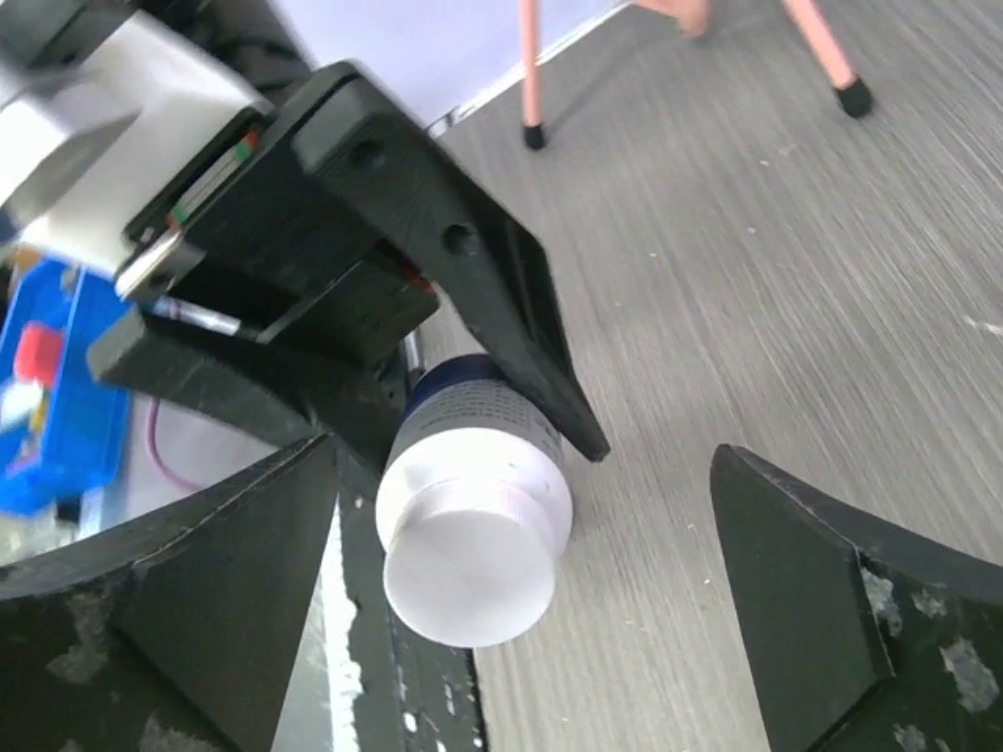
**Question:** How wide does the white pill bottle at [475, 508] measure? In centimeters, please.
**Answer:** 4.7

**Question:** Figure out the length of the white pill bottle at [475, 508]. In centimeters, please.
**Answer:** 6.9

**Question:** Give me the range from the camera to the white pill bottle at [475, 508]. In centimeters, please.
**Answer:** 14.7

